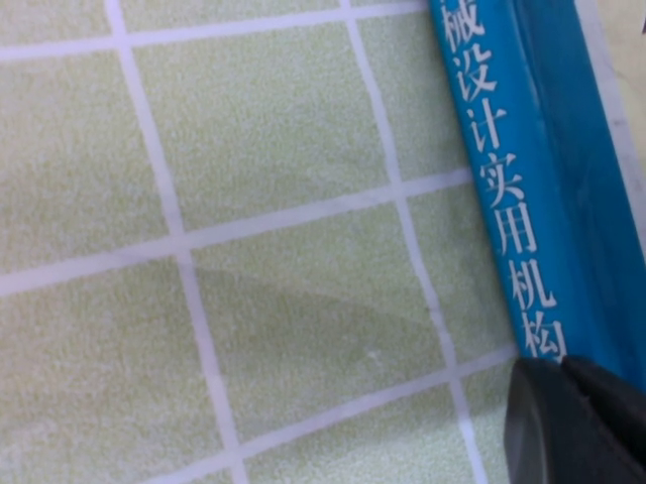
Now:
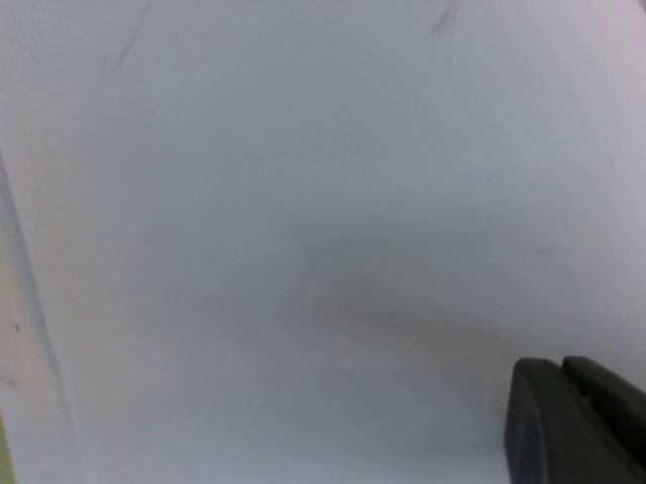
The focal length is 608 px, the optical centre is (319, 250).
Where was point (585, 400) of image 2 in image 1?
on the gripper
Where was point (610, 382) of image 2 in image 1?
on the gripper
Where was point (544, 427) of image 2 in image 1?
on the gripper
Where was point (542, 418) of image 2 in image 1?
on the gripper
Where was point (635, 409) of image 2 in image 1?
on the gripper
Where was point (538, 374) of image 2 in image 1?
on the gripper
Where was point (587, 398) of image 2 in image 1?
on the gripper
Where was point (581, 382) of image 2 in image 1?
on the gripper
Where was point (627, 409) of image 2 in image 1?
on the gripper
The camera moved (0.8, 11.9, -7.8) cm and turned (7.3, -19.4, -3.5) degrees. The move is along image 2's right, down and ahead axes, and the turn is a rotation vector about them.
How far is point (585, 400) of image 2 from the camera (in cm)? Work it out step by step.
In image 1: it moves with the camera, so can't triangulate
Depth by eye ≈ 9.3 cm
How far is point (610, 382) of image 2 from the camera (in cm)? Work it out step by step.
In image 1: it moves with the camera, so can't triangulate
Depth by eye ≈ 9.8 cm
